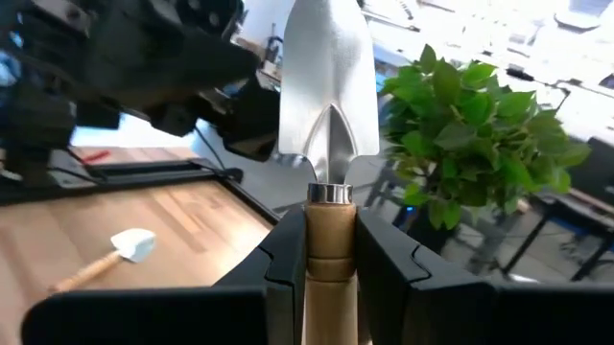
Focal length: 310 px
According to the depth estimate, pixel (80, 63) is 6.1 inches from the camera.
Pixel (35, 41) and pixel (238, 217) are 21.7 inches apart.
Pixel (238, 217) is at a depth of 26.3 inches.
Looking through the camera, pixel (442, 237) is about 106.8 inches away.
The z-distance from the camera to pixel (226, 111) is 9.0 inches.
